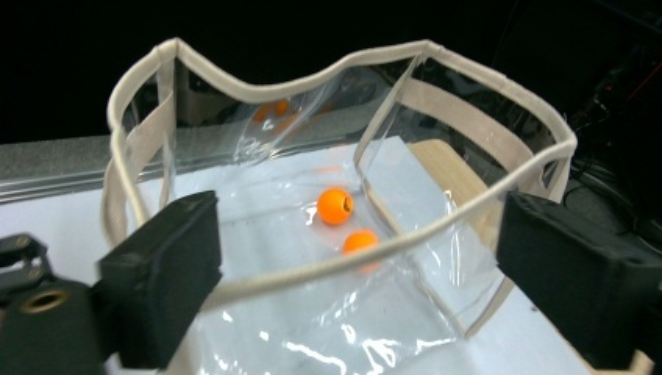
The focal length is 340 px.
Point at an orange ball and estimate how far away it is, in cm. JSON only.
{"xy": [334, 200], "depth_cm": 36.8}
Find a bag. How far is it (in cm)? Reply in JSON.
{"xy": [203, 125], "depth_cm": 25.5}
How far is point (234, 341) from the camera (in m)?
0.290
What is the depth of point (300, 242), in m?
0.365
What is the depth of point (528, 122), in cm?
26.7
